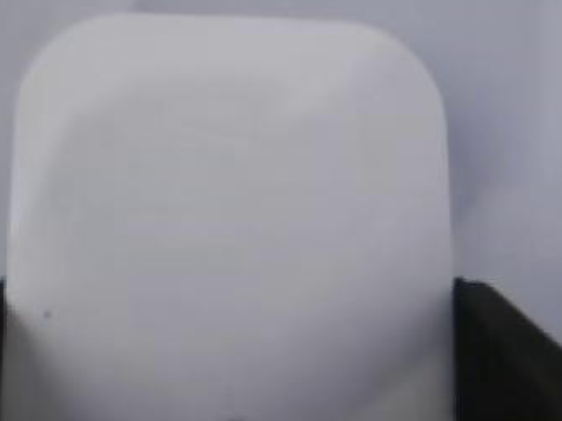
How much distance separates the camera from the spot at pixel <208, 187>? 11.1 centimetres
Find the distance between the spot at pixel <225, 76> and the camera. 11.3 centimetres
how far is the spot at pixel <208, 187> from the spot at pixel <344, 181> in real life 1.9 centimetres
What is the distance between the camera and the spot at pixel <353, 314>? 11.2 centimetres
How far away does the spot at pixel <344, 181> sit from the point where this was shot? 11.3 centimetres
Would the spot at pixel <235, 146> be more than 21 centimetres from the camera in this shot? (Y/N) N
How far from the camera would you say the spot at pixel <292, 252> is? 11.1 centimetres
